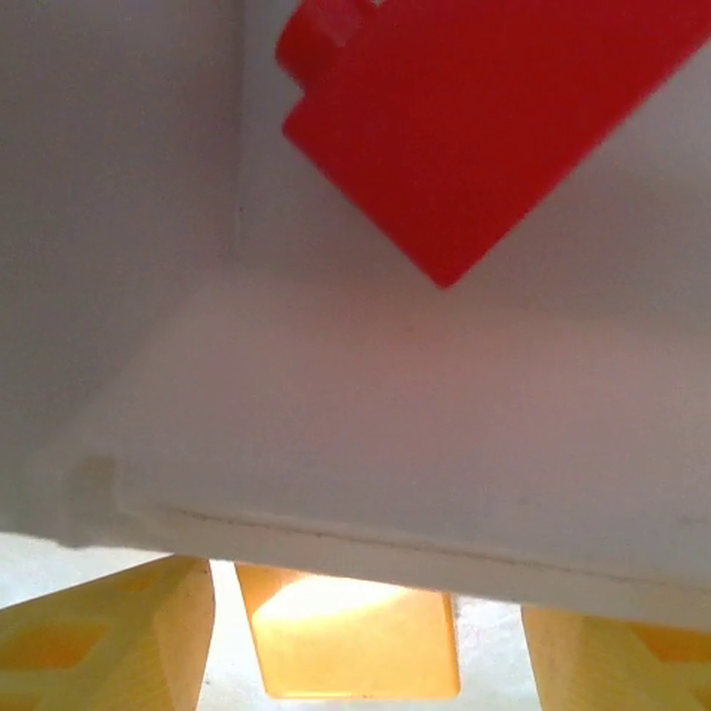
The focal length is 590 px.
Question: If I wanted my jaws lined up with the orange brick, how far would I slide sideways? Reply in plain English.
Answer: Best guess: 3 millimetres to the left.

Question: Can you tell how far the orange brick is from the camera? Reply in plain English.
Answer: Its depth is about 89 millimetres.

